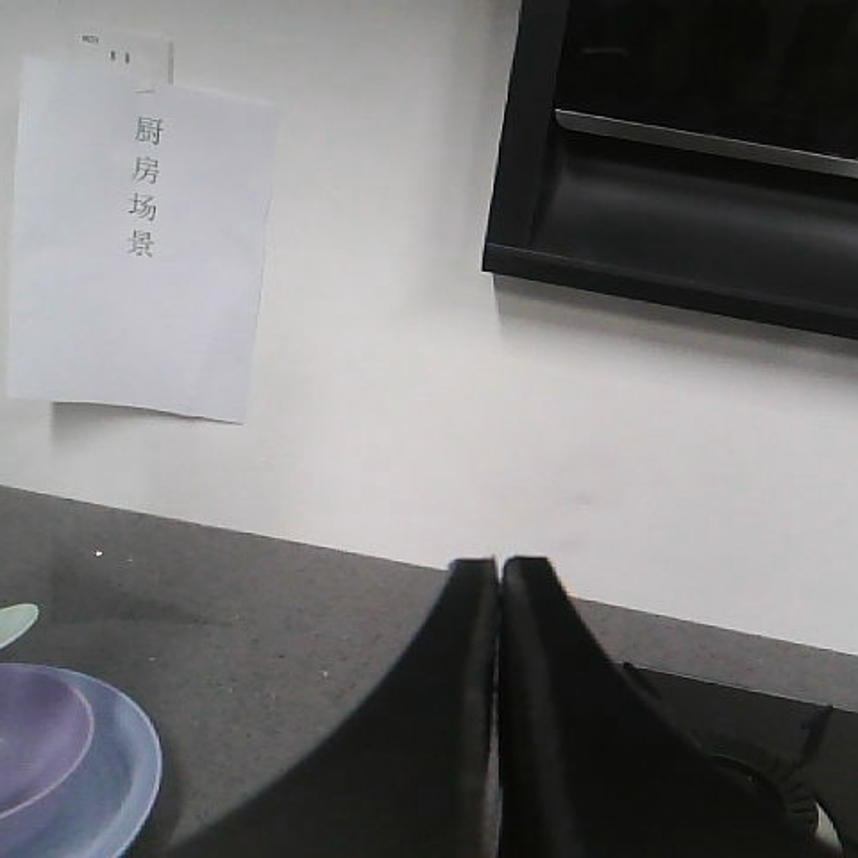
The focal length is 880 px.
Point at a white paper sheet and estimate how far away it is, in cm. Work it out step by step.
Position in the image: (140, 186)
Endpoints: (119, 402), (151, 89)
Apparent span = sqrt((151 - 119)^2 + (402 - 89)^2) = 315 px
Actual span: about 27.9 cm
Depth = focal length * actual span / apparent span = 880 * 27.9 / 315 = 77.9 cm
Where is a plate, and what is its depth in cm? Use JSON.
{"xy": [108, 796], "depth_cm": 50.3}
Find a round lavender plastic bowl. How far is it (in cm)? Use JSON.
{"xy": [13, 728], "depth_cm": 54.9}
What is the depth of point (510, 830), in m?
0.09
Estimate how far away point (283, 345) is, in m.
0.81
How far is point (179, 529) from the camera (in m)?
0.85
